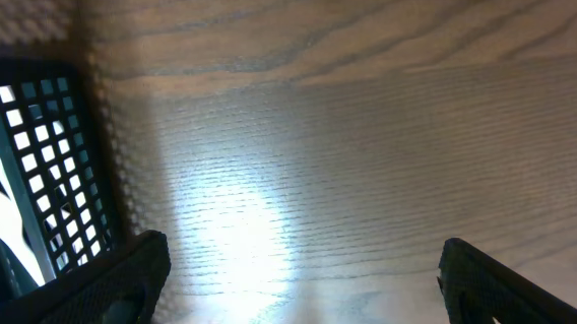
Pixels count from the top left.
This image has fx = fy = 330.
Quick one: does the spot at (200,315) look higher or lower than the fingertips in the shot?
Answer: lower
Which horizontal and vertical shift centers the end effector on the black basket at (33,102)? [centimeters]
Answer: left 14.8 and up 1.6
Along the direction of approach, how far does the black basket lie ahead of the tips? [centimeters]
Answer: 9.8
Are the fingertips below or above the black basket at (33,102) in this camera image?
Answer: below
